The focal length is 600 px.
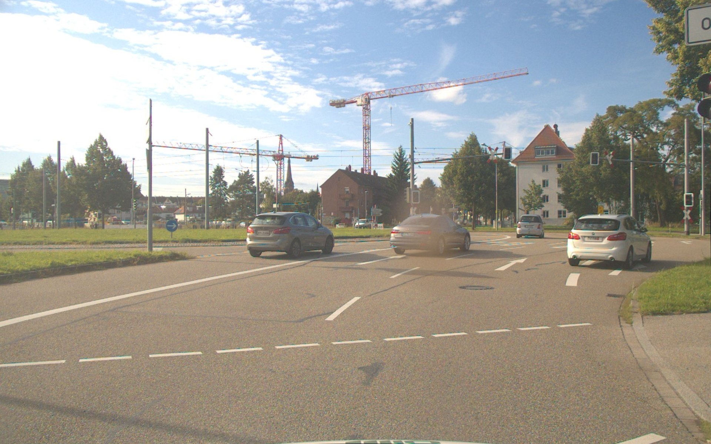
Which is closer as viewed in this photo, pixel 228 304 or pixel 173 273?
pixel 228 304

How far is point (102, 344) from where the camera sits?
697 centimetres

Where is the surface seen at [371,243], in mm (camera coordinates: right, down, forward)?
(478, 1177, 29059)

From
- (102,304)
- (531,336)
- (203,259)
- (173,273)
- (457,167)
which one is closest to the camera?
(531,336)

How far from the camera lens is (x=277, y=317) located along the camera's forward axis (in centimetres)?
906

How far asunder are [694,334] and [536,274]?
788cm

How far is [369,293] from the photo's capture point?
11.8 metres

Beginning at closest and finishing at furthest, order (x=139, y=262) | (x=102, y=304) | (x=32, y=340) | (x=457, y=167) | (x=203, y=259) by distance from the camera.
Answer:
(x=32, y=340), (x=102, y=304), (x=139, y=262), (x=203, y=259), (x=457, y=167)

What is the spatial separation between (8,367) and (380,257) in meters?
15.6

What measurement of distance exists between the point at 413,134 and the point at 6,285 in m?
37.7

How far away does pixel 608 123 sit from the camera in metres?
66.8

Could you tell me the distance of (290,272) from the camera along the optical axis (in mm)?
16092

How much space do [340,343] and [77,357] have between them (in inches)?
113

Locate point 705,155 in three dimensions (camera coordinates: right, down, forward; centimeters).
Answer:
(3764, -654, 6544)

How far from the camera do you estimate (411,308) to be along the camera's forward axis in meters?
10.0

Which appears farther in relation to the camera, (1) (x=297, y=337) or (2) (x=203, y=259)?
(2) (x=203, y=259)

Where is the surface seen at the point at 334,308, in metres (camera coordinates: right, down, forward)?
(-0.44, 1.43, 9.92)

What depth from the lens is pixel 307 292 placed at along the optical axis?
12000mm

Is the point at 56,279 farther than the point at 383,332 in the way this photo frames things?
Yes

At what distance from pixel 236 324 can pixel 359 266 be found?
9.35m

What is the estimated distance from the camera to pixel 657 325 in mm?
8584

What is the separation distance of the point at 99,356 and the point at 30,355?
2.20 ft

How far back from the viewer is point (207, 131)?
170 ft
